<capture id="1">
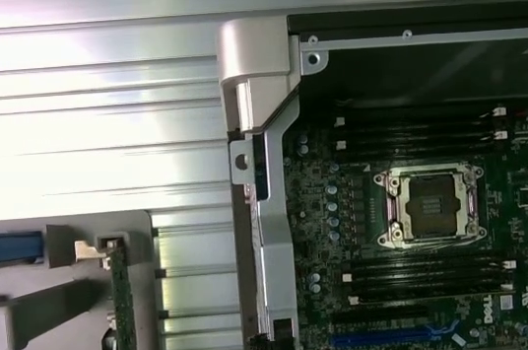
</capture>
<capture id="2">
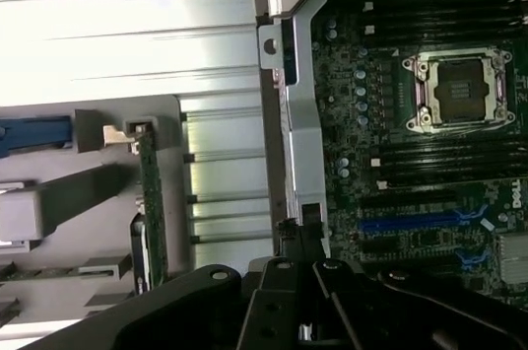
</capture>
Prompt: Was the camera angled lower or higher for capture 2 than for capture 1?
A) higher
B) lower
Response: B

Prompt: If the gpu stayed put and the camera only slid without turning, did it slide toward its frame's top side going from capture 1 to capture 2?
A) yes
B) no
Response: B

